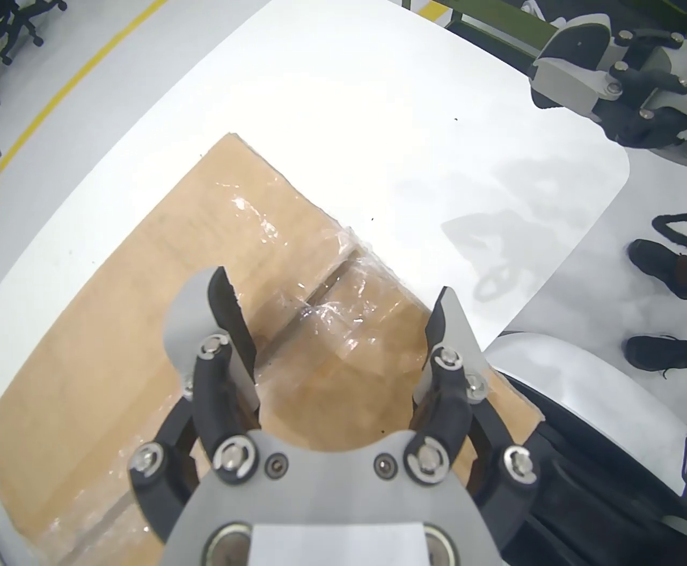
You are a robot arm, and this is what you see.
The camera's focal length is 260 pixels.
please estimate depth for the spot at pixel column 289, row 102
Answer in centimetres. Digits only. 36.5
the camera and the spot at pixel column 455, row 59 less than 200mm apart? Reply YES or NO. NO
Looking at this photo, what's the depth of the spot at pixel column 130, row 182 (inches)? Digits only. 14.8
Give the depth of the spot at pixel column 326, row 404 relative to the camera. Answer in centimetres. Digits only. 13.0
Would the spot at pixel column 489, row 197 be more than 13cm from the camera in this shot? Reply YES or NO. YES
